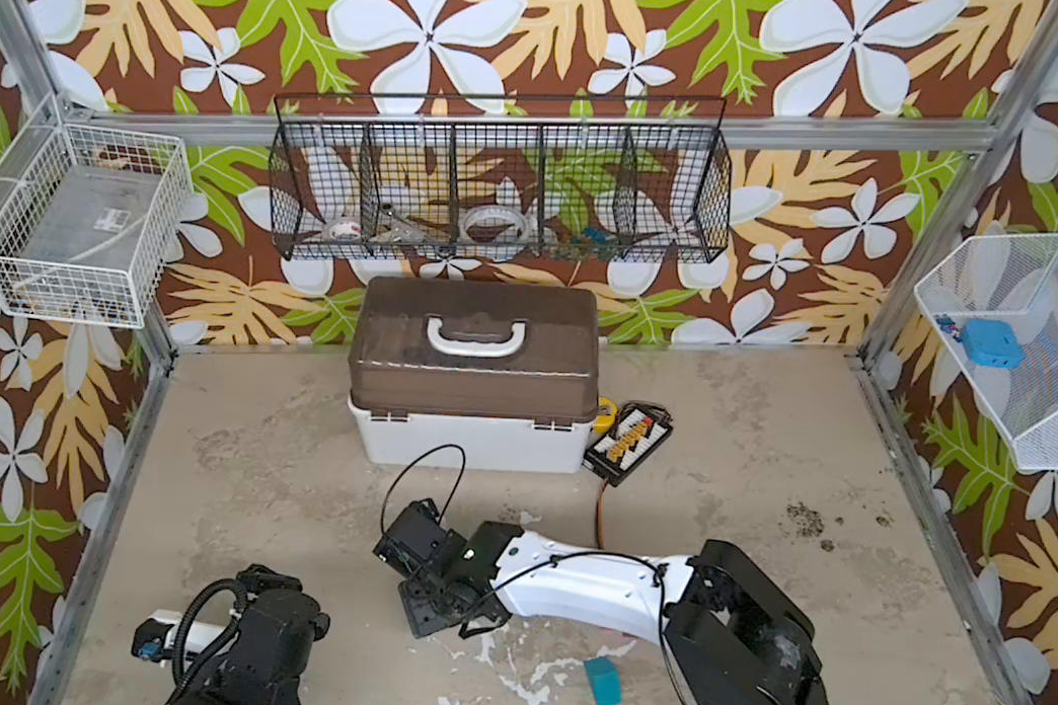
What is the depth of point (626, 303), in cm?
119.5
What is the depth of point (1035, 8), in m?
0.85
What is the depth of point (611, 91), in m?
0.92
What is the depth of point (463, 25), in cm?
86.0
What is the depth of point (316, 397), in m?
1.17
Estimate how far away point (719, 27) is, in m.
0.86
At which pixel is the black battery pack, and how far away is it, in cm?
(639, 429), 110.7 cm
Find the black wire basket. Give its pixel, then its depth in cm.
(369, 175), 98.0 cm
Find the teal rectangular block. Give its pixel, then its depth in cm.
(604, 680), 87.8 cm
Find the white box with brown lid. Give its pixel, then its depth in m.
(443, 373), 0.908 m
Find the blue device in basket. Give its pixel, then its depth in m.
(989, 342), 0.874 m
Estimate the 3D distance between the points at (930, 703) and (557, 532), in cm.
48.3
